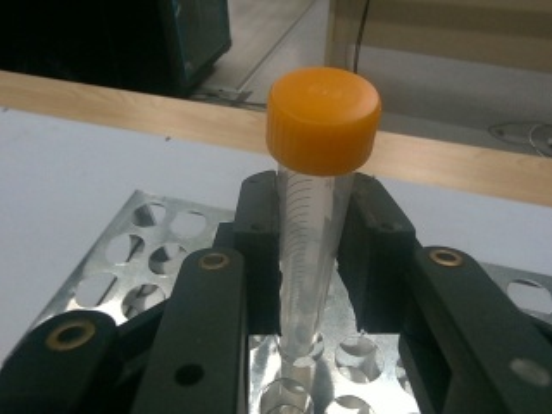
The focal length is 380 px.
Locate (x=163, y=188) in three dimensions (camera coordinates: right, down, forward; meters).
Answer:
(-0.096, -0.016, 0.322)

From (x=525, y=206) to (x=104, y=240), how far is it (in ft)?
1.05

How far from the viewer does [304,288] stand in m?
0.10

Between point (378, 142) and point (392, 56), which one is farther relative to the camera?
point (392, 56)

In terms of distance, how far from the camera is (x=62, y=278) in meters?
0.26

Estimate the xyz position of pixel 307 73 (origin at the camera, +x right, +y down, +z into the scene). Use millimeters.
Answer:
(6, -23, 65)

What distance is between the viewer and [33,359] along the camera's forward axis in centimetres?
5.2

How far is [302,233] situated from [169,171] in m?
0.28

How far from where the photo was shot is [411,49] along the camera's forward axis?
131.2 centimetres

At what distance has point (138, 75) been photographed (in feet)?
4.88

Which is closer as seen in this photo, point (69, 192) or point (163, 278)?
point (163, 278)

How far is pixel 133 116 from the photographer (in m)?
0.44

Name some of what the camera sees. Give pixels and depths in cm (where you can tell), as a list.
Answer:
- clear tube (307, 266)
- orange cap (325, 116): 5.9 cm
- metal rack (130, 250): 18.4 cm

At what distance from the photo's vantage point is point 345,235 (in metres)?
0.09

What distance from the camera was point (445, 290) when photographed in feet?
0.21

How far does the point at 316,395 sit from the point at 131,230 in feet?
0.39

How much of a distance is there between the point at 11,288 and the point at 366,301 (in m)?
0.27
